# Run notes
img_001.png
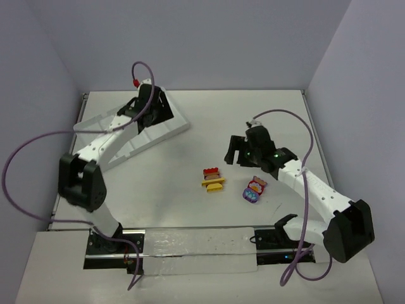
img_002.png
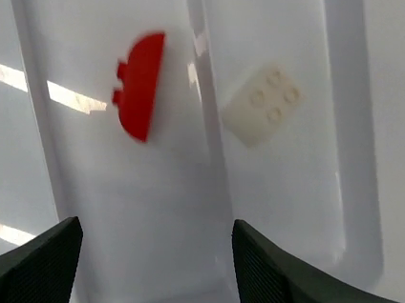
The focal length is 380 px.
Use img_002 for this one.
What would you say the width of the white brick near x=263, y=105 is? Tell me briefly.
It's about 5.3cm across.
